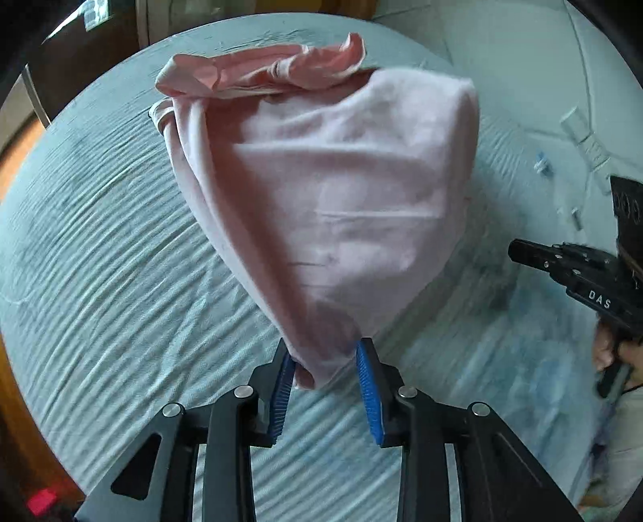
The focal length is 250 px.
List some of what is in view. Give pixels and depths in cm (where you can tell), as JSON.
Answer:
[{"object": "pale pink garment", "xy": [322, 193], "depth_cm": 14.1}, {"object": "light blue bed sheet", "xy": [101, 261]}]

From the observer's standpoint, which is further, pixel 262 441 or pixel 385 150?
pixel 385 150

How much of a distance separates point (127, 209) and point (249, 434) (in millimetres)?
176

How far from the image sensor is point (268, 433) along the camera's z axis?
6.2cm

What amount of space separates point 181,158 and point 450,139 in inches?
7.42

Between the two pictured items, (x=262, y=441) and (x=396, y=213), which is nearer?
(x=262, y=441)

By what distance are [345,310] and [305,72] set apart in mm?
190

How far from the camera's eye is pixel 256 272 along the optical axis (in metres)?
0.133

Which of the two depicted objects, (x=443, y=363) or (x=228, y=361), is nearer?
(x=228, y=361)

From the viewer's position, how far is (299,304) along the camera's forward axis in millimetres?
130

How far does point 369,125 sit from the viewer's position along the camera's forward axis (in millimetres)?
138

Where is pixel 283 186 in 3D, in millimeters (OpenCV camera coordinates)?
(-25, -58, 147)

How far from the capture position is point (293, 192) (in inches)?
5.72

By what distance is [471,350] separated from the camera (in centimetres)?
17.0

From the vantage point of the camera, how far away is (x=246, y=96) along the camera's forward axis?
167 mm

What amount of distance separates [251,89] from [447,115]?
15.6 centimetres

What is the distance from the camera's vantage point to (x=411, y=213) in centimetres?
13.5

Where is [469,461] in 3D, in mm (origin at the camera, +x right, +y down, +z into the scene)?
(41, 51, 47)
